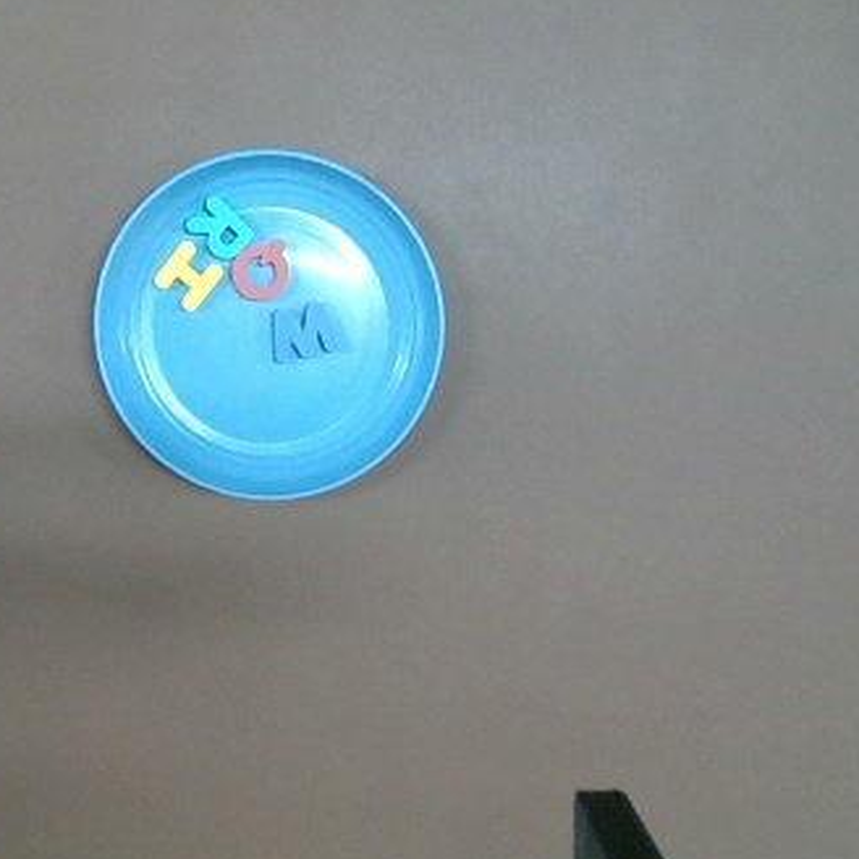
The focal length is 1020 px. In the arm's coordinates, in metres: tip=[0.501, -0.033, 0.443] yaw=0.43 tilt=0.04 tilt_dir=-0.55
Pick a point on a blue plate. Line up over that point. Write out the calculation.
Blue plate: at (289, 422)
Spot straight below the gripper: (304, 430)
Offset right in the image ≈ -0.009 m
Offset up in the image ≈ 0.005 m
Image right, in the arm's axes = (cos(yaw), sin(yaw)) = (cos(0.43), sin(0.43)) = (0.909, 0.417)
Image up, in the arm's axes = (-sin(yaw), cos(yaw)) = (-0.417, 0.909)
Move = offset right × image right + offset up × image up = -0.009 × (0.909, 0.417) + 0.005 × (-0.417, 0.909) = (-0.010, 0.001) m
Target = tip + move = (0.501, -0.033) + (-0.010, 0.001) = (0.491, -0.032) m
Length of the move = √((-0.010)² + 0.001²) = 0.010 m
Lined up before moving (within 0.02 m)? 0.010 < 0.02, so yes
